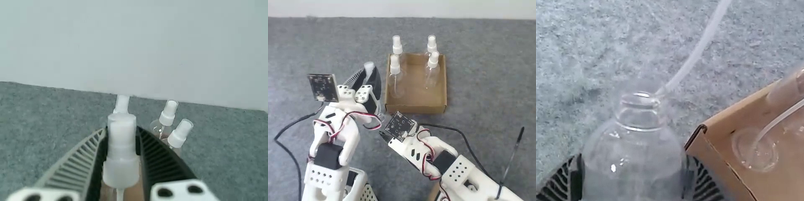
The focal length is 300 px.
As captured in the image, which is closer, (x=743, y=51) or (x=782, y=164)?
(x=782, y=164)

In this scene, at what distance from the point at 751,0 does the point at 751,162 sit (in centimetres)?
25.8

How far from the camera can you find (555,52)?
28.6cm

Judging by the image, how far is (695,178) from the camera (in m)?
0.116

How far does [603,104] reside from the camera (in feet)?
0.883

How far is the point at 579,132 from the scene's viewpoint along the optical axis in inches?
9.71

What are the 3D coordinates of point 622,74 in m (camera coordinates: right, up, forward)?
(-0.048, 0.027, 0.296)

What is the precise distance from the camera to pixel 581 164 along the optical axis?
0.405 ft

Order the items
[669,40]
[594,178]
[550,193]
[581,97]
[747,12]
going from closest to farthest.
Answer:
1. [550,193]
2. [594,178]
3. [581,97]
4. [669,40]
5. [747,12]

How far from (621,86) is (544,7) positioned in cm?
12.7

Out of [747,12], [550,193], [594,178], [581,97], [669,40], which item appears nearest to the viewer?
[550,193]

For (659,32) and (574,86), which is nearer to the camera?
(574,86)

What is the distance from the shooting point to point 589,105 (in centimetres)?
26.4

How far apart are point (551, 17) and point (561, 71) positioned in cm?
7.4

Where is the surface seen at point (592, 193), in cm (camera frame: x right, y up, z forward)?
(-3.3, -4.0, 12.4)

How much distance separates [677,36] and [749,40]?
0.099 m

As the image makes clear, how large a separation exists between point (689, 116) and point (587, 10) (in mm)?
165

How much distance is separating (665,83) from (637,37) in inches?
2.59

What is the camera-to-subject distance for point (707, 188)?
109mm

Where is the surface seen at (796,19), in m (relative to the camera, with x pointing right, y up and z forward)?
(0.181, 0.116, 0.450)

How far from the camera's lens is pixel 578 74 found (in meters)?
0.280

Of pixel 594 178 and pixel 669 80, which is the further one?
pixel 669 80

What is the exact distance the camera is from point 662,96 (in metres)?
0.296
